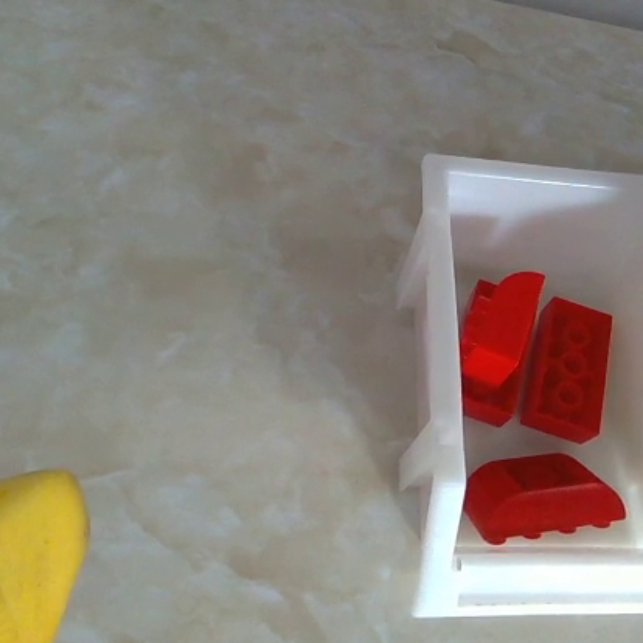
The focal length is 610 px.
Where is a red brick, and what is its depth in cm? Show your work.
Position in the image: (566, 371)
Opposite edges: (556, 435), (582, 307)
Span in the image = √((582 − 556)² + (435 − 307)²) = 131 px
Real span ≈ 6.5 cm
Depth = focal length × real span ÷ span in the image = 610 × 6.5 ÷ 131 = 30.3 cm
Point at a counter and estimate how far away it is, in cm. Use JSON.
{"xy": [131, 216], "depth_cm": 32.2}
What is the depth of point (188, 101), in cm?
36.4
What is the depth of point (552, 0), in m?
0.466
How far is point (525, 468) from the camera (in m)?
0.268
